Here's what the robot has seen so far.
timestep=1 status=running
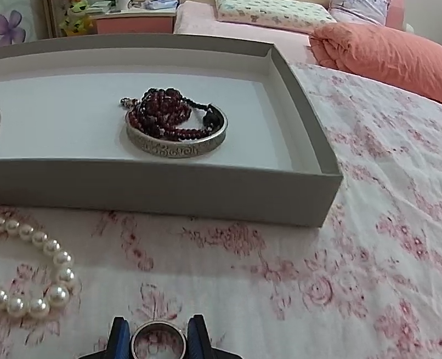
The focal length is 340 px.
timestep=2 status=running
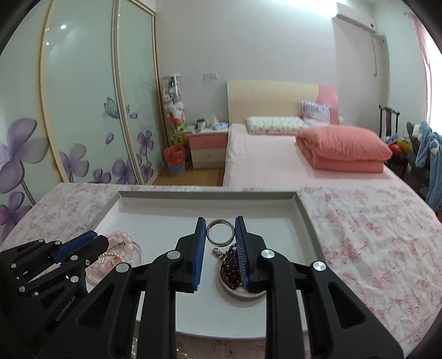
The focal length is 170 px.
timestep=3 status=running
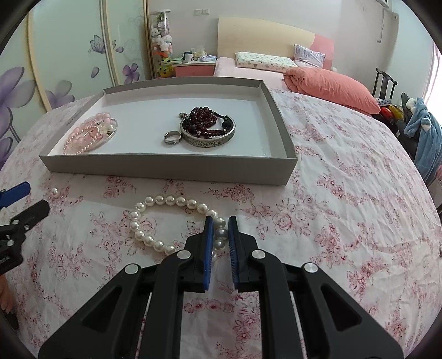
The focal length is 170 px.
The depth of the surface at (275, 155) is 178 mm.
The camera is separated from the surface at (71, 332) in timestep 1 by 115 mm.
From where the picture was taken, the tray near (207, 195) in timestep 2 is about 283 mm away.
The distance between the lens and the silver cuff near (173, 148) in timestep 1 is 201 mm.
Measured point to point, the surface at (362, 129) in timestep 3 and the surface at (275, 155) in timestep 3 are 263 mm apart.
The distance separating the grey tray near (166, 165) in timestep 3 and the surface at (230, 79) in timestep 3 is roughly 218 mm.
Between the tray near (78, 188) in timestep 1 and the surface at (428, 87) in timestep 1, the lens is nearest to the tray near (78, 188) in timestep 1.
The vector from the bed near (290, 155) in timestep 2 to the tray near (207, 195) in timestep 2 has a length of 1129 mm.
